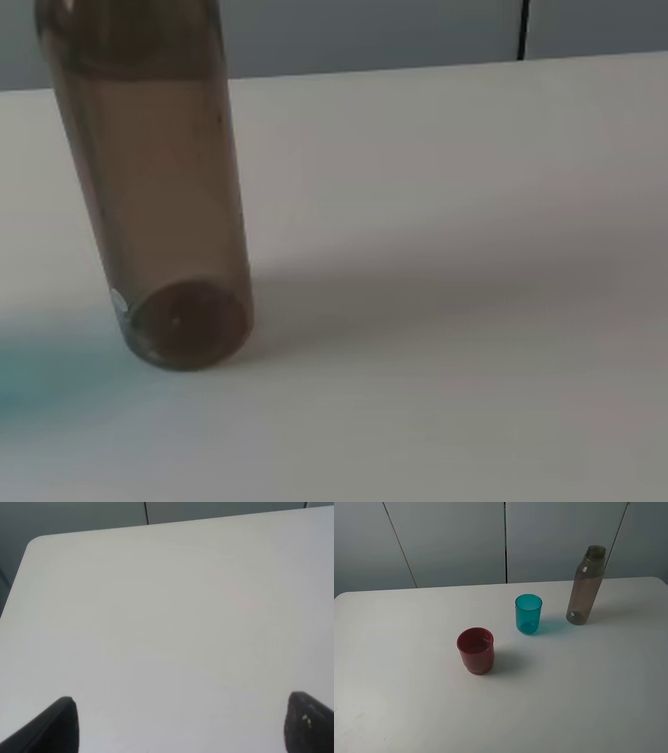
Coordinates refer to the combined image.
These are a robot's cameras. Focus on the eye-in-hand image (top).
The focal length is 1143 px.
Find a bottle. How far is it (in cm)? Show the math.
Pixel: (142, 156)
Opposite edges: (74, 160), (233, 142)
Apparent span = √((233 - 74)² + (160 - 142)²) = 160 px
Physical span ≈ 5.9 cm
Depth = focal length · physical span / apparent span = 1143 · 5.9 / 160 = 42.1 cm
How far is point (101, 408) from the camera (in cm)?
48.0
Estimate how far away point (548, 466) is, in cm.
45.5
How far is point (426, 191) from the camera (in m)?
0.56
